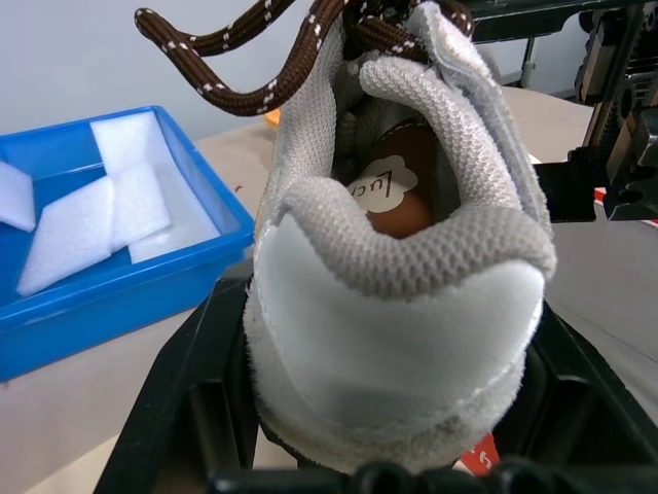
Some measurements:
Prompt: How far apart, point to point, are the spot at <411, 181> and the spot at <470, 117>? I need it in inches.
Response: 0.8 inches

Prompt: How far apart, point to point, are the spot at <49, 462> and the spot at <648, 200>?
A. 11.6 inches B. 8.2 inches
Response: A

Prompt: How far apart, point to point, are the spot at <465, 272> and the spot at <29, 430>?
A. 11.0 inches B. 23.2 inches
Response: A

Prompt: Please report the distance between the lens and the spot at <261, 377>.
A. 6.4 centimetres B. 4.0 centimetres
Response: A

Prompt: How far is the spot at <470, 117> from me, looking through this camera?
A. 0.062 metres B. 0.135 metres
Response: A

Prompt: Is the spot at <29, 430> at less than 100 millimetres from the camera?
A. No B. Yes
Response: A

